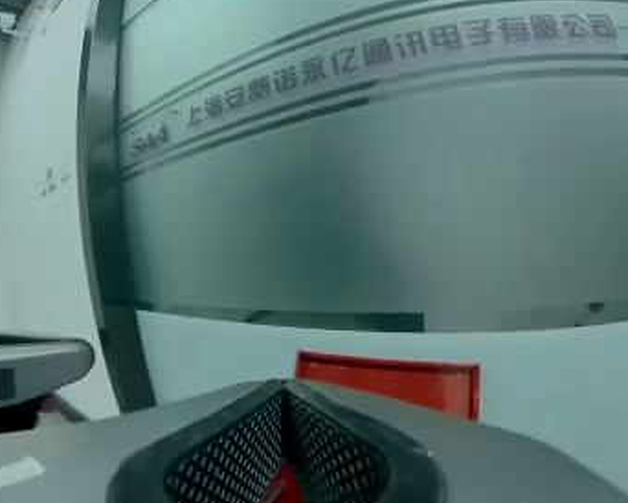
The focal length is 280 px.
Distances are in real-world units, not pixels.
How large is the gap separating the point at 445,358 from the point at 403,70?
0.56 m

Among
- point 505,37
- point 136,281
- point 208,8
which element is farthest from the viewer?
point 136,281

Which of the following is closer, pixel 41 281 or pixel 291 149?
pixel 291 149

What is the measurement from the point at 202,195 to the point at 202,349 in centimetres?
44.2

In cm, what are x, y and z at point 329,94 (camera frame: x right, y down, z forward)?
(3.7, -32.1, 52.3)

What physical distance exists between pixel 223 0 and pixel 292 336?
91.7 cm

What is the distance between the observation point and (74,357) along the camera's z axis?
0.14 meters

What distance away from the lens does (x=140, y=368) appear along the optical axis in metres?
0.83

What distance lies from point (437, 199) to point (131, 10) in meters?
1.26

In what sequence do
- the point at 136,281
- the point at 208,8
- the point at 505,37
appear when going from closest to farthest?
1. the point at 505,37
2. the point at 208,8
3. the point at 136,281

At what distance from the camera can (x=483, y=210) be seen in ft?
1.50

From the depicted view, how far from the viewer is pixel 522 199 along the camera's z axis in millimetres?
429

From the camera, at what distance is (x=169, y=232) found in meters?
0.73

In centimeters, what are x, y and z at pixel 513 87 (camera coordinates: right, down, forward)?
(36.4, -28.9, 40.2)

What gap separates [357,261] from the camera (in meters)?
0.55

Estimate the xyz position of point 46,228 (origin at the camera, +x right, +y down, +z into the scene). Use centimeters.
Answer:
(-124.8, -10.5, 95.9)

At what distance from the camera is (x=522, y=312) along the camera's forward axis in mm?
453

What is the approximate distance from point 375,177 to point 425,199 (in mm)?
101

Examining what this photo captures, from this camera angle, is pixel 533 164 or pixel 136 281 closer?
pixel 533 164

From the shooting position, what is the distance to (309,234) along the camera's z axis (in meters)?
0.58

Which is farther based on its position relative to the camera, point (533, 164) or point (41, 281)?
point (41, 281)

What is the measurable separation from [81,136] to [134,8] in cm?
55.4

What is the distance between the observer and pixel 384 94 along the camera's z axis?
1.595 ft
